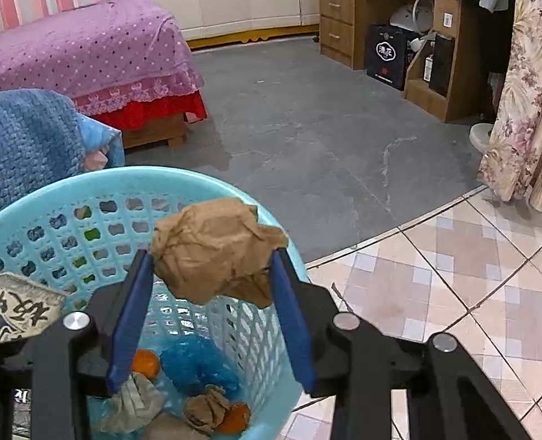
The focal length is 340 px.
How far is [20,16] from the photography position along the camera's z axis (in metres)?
1.899

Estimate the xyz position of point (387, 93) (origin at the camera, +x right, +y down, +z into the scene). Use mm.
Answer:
(608, -608, 1582)

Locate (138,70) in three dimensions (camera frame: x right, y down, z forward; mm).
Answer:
(-406, -463, 938)

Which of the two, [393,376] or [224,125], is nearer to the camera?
[393,376]

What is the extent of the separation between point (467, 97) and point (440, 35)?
299 mm

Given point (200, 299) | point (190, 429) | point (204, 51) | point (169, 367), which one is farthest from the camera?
point (204, 51)

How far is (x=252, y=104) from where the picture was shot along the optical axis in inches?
59.09

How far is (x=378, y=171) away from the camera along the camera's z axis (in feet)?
3.619

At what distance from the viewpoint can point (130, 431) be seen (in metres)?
0.273

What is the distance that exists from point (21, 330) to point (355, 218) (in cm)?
87.7

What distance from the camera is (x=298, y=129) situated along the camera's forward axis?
1320 millimetres

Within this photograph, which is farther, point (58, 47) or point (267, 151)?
point (267, 151)

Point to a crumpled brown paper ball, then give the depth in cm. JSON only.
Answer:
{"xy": [214, 247], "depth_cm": 12.5}

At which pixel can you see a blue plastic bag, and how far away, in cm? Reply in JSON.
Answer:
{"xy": [198, 361], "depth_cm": 33.8}

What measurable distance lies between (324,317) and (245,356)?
25.2 cm

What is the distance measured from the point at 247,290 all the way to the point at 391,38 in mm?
1806

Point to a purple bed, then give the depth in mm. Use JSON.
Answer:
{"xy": [75, 52], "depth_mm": 824}

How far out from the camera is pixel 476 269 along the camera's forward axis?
0.783m

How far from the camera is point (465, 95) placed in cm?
129.5

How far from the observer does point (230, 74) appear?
181.0cm
